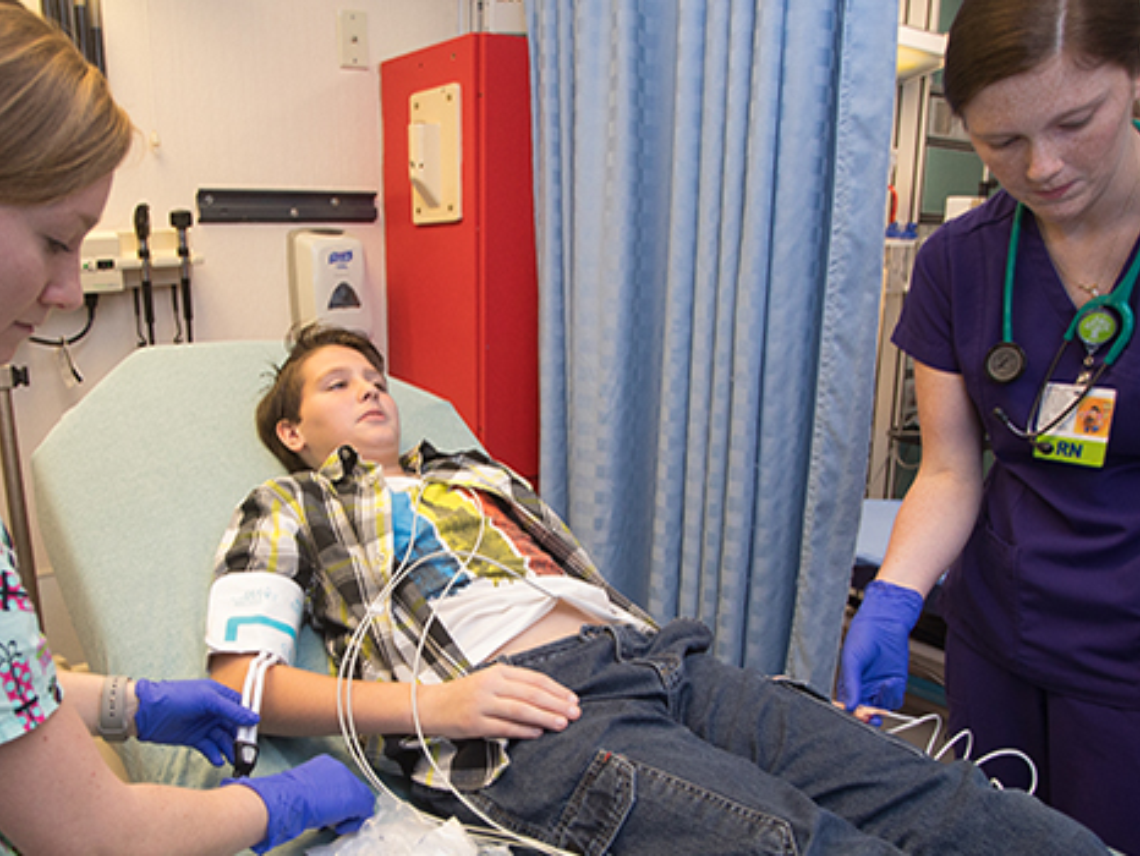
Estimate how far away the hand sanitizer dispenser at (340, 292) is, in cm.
244.1
